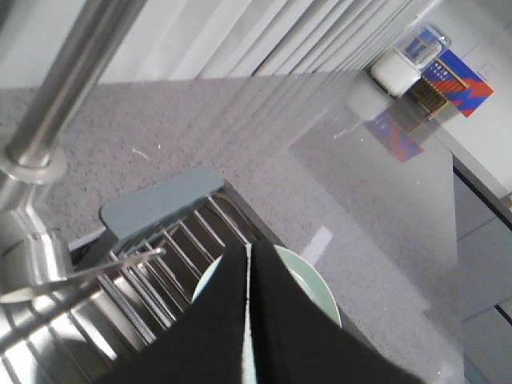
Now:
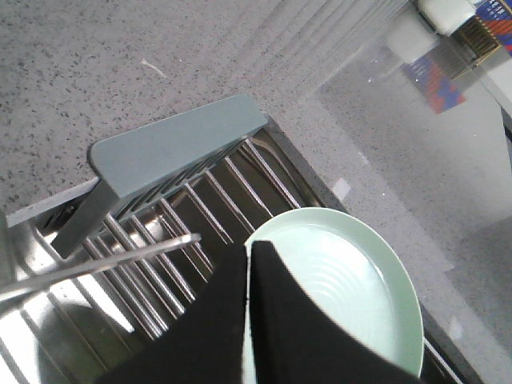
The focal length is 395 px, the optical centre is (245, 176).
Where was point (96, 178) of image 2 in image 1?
[104, 228]
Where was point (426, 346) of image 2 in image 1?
hidden
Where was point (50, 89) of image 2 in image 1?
[75, 174]
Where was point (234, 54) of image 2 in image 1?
[199, 136]
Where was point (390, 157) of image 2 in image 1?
[329, 205]
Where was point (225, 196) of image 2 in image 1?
[195, 240]
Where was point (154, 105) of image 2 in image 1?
[140, 178]
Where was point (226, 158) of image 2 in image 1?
[194, 211]
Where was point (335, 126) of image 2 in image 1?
[281, 184]
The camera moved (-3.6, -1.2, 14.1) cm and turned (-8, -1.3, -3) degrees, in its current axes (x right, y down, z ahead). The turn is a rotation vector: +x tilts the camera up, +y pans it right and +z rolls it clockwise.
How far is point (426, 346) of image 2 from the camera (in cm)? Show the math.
Same point in image 1: hidden, so can't triangulate
Depth by eye ~ 37.4 cm
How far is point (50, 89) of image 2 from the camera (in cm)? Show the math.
Same point in image 1: (75, 174)
Lens distortion: small
Without the rotation = (75, 174) rotated by (8, 1.3, 3) degrees = (85, 110)
Parallax in x = 85 - 50 = 35 px
Pixels from centre = 85 - 245 = -160 px
Depth = (focal length * move right - pixels from centre * move ahead) / parallax = (395 * (-3.6) - (-160) * 14.1) / 35 = (-1422 - (-2256)) / 35 = 834 / 35 = 23.8 cm
